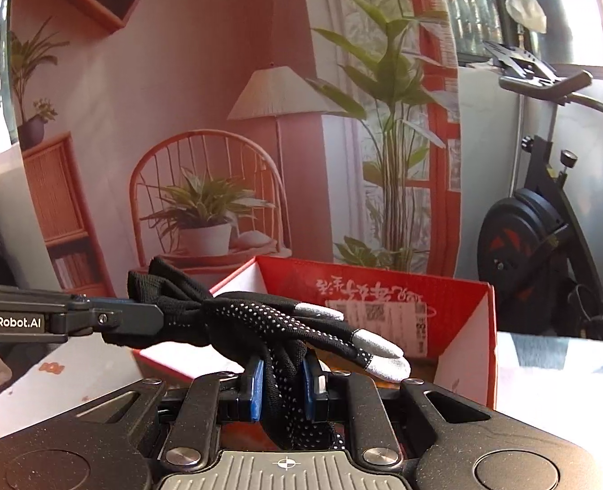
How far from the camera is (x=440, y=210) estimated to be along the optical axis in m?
0.89

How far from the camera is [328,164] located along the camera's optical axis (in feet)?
2.73

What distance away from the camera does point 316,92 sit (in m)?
0.76

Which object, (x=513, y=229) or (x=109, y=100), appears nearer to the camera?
(x=109, y=100)

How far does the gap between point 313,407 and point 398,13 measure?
36.40 inches

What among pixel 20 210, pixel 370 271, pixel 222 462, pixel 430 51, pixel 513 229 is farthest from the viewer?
pixel 20 210

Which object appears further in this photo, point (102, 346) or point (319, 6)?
point (319, 6)

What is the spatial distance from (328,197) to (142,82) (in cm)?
56.8

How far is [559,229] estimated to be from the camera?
74.2cm

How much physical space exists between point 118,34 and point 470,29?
1478 mm

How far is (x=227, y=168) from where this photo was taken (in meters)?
0.81

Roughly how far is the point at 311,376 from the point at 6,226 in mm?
1615

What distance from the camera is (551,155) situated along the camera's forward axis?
2.523 ft

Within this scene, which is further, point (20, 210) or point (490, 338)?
point (20, 210)

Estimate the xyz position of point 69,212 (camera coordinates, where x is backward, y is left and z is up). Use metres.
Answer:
(-0.790, 0.657, 0.112)

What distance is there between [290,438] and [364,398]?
50mm

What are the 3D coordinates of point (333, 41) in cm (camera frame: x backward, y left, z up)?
(-71.8, -8.5, 50.4)

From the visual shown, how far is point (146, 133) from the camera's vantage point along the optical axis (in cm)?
75.4

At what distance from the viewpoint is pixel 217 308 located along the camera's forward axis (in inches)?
6.24

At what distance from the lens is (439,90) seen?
77.6 cm

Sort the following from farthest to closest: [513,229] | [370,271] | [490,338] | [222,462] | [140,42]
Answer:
[513,229] → [140,42] → [370,271] → [490,338] → [222,462]

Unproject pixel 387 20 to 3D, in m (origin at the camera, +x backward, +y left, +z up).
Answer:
(-0.701, -0.227, 0.582)

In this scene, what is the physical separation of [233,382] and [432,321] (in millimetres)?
326
